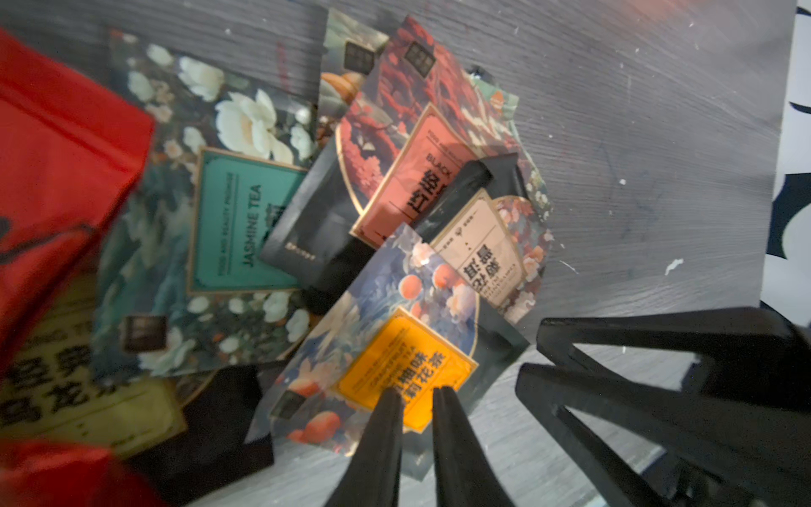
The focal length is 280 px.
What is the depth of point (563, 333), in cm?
12.5
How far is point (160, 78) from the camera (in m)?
0.07
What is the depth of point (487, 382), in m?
0.12
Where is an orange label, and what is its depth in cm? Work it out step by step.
Position in the image: (435, 154)
Opposite edges: (351, 232), (453, 131)
Span in the image = √((453 − 351)² + (232 − 131)²) = 144 px
Physical span ≈ 4.9 cm
Distance = focal length × physical span / span in the image = 280 × 4.9 / 144 = 9.5 cm
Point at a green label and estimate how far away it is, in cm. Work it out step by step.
Position in the image: (246, 191)
Opposite edges: (242, 291), (251, 159)
Span in the image = √((251 − 242)² + (291 − 159)²) = 132 px
Physical span ≈ 3.6 cm
Distance = focal length × physical span / span in the image = 280 × 3.6 / 132 = 7.6 cm
